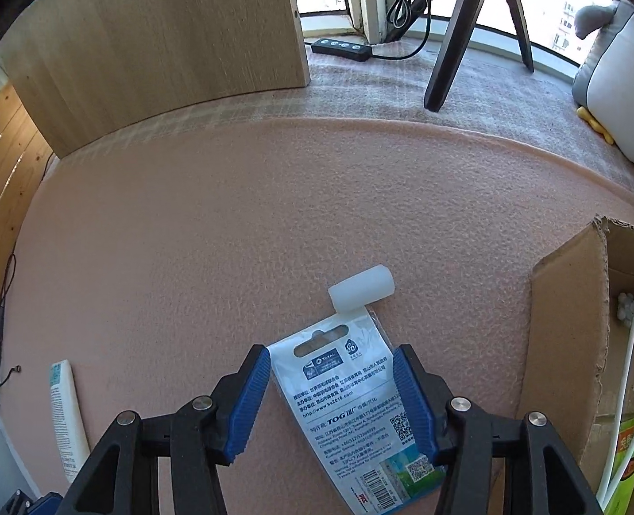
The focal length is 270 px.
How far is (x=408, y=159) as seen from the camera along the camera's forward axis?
164 millimetres

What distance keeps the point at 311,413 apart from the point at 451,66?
0.811ft

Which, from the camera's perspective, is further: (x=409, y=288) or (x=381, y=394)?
(x=409, y=288)

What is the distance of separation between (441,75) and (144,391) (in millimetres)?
312

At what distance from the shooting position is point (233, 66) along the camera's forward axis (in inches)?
8.02

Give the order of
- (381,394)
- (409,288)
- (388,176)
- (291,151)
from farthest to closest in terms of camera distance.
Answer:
(291,151)
(388,176)
(409,288)
(381,394)

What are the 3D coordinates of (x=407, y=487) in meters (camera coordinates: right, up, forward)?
(0.043, -0.110, 0.092)

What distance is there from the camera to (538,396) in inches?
3.17

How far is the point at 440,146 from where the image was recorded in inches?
6.43

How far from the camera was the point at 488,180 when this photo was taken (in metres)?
0.148

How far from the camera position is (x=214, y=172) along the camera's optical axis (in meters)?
0.194

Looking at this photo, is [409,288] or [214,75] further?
[214,75]

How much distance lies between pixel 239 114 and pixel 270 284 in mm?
170

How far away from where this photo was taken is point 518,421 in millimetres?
59

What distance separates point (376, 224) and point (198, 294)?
0.115 m

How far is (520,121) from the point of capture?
0.543 feet

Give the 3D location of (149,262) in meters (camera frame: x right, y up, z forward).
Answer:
(-0.125, -0.001, 0.177)

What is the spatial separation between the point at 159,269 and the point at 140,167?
13.4 centimetres

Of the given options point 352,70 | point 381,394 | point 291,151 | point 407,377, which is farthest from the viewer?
point 352,70

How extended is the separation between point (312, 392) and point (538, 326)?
11.8 cm

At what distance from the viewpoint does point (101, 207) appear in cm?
22.4

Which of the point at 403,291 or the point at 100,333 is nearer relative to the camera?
the point at 403,291

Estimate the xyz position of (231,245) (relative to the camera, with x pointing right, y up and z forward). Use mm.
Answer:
(-53, 8, 165)
